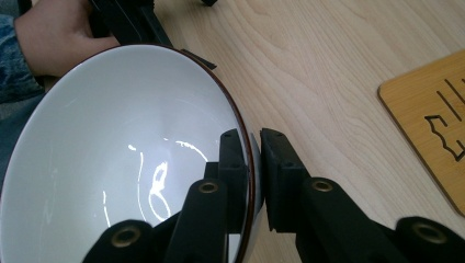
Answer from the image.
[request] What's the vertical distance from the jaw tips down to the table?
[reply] roughly 11.3cm
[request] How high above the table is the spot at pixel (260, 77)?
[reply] roughly 0.0cm
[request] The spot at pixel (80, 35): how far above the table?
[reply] roughly 4.2cm
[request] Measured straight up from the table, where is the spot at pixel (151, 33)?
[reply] roughly 6.1cm
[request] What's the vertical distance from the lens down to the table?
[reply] roughly 22.2cm
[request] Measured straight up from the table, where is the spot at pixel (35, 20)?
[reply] roughly 5.4cm
